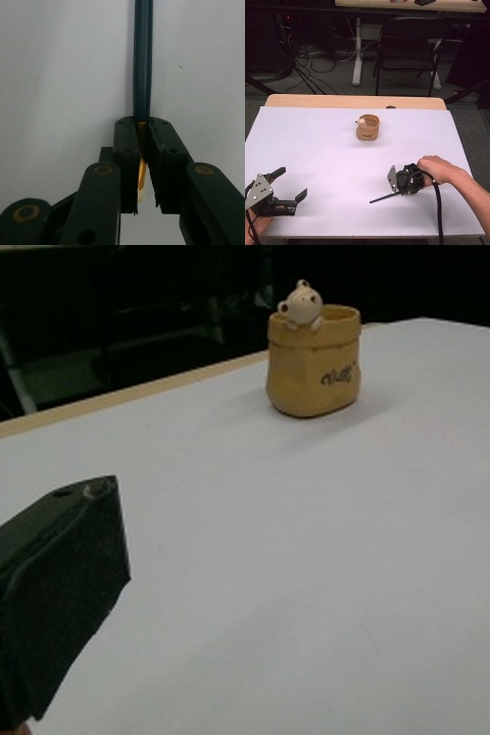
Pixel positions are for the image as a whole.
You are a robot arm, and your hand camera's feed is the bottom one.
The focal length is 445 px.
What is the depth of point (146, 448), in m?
0.347
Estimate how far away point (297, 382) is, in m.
0.365
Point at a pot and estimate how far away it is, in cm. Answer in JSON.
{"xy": [315, 360], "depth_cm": 35.5}
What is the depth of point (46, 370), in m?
1.490
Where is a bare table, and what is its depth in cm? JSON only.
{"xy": [370, 531], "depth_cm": 24.9}
